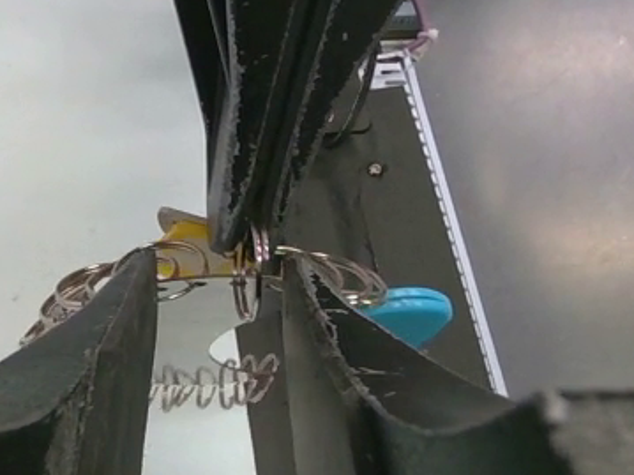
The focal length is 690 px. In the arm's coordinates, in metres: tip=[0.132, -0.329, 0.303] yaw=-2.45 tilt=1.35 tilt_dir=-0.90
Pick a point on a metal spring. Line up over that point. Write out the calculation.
Metal spring: at (232, 384)
Spot straight below the gripper: (210, 294)
Offset right in the image ≈ 0.033 m
Offset up in the image ≈ 0.032 m (as if seen from straight overhead; perspective puts the point's pixel below the landing spot)
Image right, in the arm's axes = (cos(yaw), sin(yaw)) = (cos(-2.45), sin(-2.45)) = (-0.770, -0.638)
Image up, in the arm's axes = (-sin(yaw), cos(yaw)) = (0.638, -0.770)
Move = offset right * image right + offset up * image up = 0.033 * (-0.770, -0.638) + 0.032 * (0.638, -0.770) = (-0.005, -0.046) m
Target = tip + move = (0.132, -0.329) + (-0.005, -0.046) = (0.127, -0.375) m
Length of the move = sqrt((-0.005)^2 + (-0.046)^2) = 0.046 m
Lined up before moving (within 0.02 m)? 0.046 >= 0.02, so no
